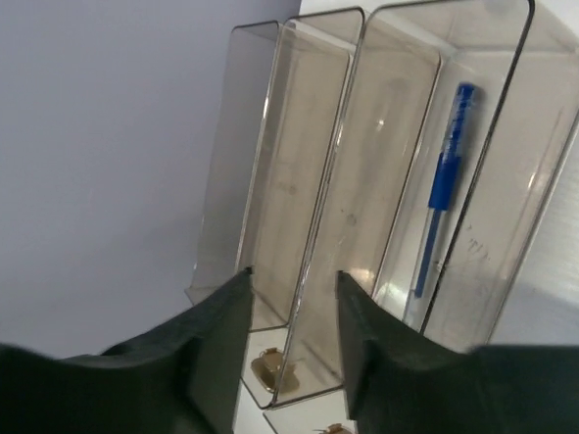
Prompt: How far is the blue pen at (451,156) in front of your fingers, counting only the direction they point?
Response: Roughly 7.4cm ahead of the tips.

Prompt: Align with the blue pen: left or right?
Response: Should be right.

